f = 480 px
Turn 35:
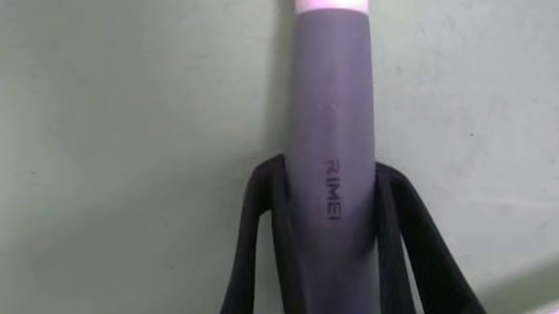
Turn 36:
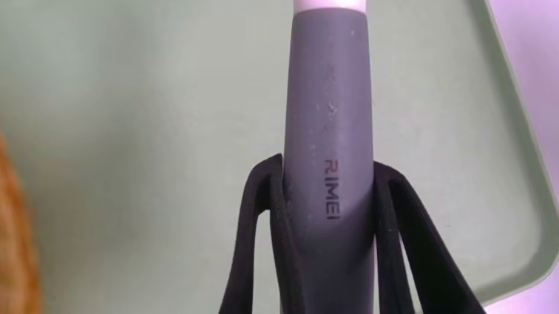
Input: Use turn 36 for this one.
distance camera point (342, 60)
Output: 10.8 cm
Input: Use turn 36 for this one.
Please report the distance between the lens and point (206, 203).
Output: 26.9 cm
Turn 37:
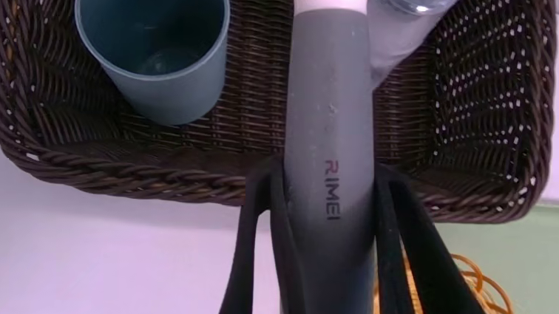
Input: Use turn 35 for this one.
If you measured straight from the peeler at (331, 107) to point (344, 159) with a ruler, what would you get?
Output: 1.2 cm
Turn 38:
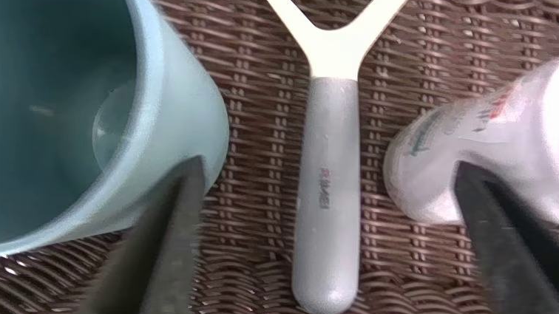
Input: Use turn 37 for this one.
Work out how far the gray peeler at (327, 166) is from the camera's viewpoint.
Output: 11.7 cm
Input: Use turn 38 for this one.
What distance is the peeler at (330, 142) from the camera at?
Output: 17.6 cm
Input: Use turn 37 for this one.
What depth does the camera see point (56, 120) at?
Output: 26.6 cm
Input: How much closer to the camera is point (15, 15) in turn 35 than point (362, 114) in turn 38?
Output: 8.6 cm
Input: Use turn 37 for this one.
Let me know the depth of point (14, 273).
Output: 31.5 cm
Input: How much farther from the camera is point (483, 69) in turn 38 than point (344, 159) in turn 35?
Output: 11.0 cm
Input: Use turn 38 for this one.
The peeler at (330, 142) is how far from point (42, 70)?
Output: 9.7 cm
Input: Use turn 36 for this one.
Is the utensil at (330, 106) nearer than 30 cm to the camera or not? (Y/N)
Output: Y
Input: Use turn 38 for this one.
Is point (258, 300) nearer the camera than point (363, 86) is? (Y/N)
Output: Y
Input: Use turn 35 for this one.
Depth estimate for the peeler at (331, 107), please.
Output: 10.8 cm
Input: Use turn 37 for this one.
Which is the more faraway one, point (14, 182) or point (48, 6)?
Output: Point (14, 182)
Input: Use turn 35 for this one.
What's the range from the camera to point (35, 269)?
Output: 13.5 cm
